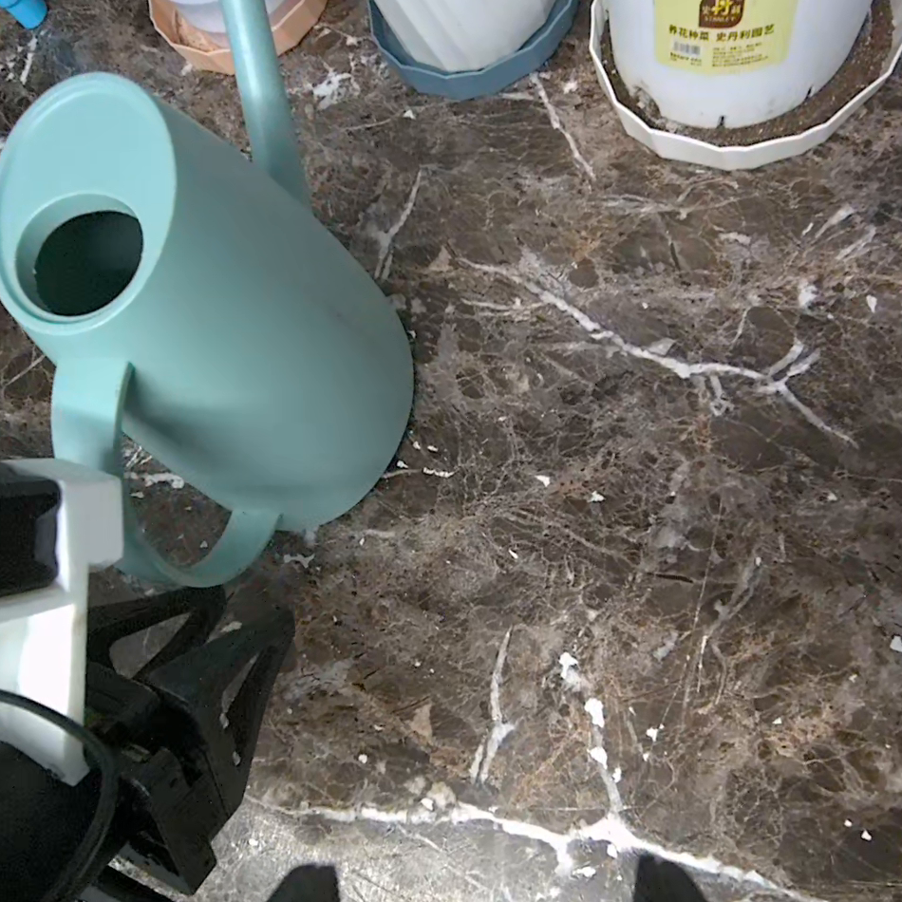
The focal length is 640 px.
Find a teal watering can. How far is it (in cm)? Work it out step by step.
Position in the image: (216, 330)
Endpoints: (29, 335), (316, 220)
Apparent size = √((316 - 29)² + (335 - 220)²) = 309 px
Actual size ≈ 11.6 cm
Depth = focal length · actual size / apparent size = 640 · 11.6 / 309 = 24.0 cm
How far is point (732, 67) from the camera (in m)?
0.312
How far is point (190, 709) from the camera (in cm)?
22.3
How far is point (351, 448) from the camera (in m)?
0.320
